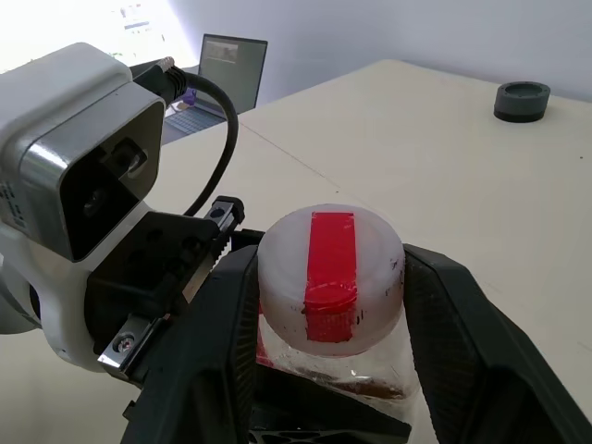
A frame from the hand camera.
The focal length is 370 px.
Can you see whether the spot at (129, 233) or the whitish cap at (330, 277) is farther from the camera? spot at (129, 233)
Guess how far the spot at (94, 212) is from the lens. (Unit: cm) 10.7
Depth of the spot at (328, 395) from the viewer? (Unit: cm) 11.3
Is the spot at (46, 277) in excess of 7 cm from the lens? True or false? True
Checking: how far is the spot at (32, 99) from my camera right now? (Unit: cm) 8.7
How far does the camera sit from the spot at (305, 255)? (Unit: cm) 9.0
